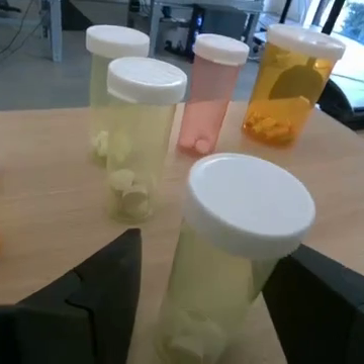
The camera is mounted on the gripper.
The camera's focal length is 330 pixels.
Guess how far the pale yellowish bottle at (229, 254) is from the lens. In m, please. Roughly is fine. Answer: approximately 0.06m
Let me know whether point (55, 47) is farther from the camera than 6m. Write 1 for yes and 0 for no. Answer: 0
Guess how far point (100, 329) is from the lens. In m, please. Roughly is fine. Answer: approximately 0.06m
Can you tell how far point (167, 316) is from the camera? In m, please. Roughly is fine. Answer: approximately 0.09m
Identify the one closer to the camera: point (209, 86) or point (168, 53). Answer: point (209, 86)
